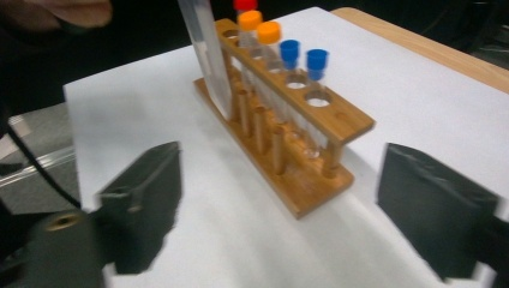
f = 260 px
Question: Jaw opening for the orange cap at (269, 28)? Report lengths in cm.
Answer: 1.9 cm

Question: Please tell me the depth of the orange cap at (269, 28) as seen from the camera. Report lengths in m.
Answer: 0.216 m

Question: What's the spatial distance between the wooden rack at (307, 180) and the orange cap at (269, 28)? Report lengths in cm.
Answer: 13.9 cm

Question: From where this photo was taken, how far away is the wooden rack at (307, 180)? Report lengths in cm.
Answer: 24.4 cm

